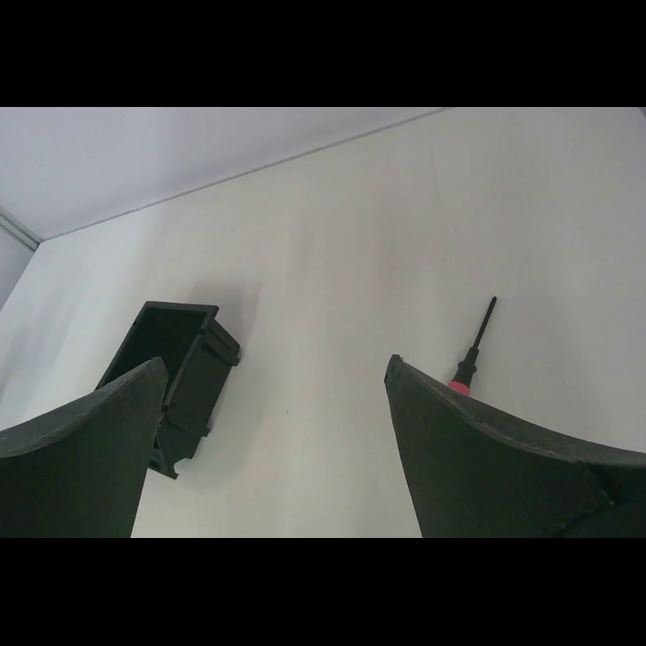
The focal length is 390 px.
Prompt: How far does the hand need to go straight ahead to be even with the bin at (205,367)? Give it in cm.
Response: 14.3

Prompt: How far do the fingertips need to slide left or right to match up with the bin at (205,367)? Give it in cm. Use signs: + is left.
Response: +7.7

